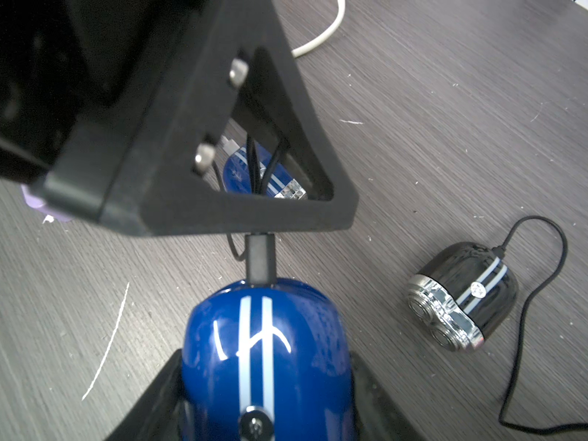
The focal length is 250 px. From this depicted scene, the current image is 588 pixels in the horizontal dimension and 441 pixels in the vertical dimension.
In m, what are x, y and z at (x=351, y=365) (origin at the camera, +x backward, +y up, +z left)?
(-0.082, -0.044, -0.018)

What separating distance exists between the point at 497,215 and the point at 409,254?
0.090 meters

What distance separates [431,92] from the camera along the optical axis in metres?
0.271

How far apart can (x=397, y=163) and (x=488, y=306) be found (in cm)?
12.8

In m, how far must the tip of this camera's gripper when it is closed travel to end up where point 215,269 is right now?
0.121

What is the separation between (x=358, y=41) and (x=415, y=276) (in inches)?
9.84

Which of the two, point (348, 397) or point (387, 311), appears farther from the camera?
point (387, 311)

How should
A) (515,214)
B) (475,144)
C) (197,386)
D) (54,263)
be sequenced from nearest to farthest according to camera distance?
(197,386)
(54,263)
(515,214)
(475,144)

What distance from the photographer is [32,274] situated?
0.189 m

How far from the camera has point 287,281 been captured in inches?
3.35

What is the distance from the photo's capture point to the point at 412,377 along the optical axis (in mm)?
186

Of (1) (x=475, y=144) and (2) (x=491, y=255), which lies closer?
(2) (x=491, y=255)

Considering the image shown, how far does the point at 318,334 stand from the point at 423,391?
16.4cm

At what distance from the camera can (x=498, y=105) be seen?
0.270m

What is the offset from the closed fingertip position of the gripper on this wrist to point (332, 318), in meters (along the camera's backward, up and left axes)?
(0.017, 0.023, -0.018)

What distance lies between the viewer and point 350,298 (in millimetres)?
200

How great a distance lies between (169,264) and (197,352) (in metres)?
0.150

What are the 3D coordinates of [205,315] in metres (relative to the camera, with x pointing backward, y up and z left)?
(-0.072, -0.027, 0.027)

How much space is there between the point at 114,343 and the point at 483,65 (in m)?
0.436

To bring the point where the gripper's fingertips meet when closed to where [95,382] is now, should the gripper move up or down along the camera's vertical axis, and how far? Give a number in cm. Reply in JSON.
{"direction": "down", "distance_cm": 5.9}

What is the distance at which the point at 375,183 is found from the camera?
233 mm

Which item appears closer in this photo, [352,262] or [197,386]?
[197,386]

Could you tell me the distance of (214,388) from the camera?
6.5 centimetres

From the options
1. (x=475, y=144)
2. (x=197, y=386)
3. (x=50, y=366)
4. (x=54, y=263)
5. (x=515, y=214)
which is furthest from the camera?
(x=475, y=144)

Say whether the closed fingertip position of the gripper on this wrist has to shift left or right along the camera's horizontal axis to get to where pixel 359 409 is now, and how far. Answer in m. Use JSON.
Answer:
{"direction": "right", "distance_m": 0.025}

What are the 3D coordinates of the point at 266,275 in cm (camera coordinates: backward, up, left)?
(-7.9, -1.7, 0.9)

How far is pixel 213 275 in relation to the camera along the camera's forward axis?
0.650 ft
